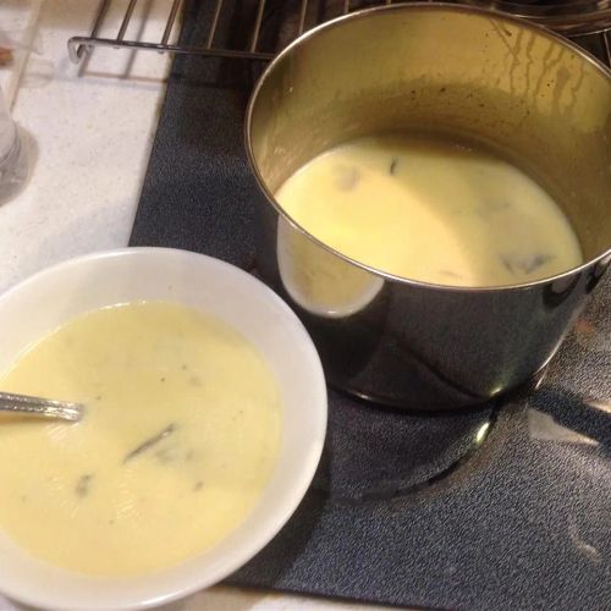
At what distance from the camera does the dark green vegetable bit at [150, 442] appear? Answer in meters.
0.585 m.
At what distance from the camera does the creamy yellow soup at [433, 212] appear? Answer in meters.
0.693 m.
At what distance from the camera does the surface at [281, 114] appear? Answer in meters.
0.657 m.
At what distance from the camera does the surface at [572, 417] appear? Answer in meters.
0.649 m.
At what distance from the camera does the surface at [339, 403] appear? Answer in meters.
0.650 m.
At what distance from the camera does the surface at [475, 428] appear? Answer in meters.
0.644 m.
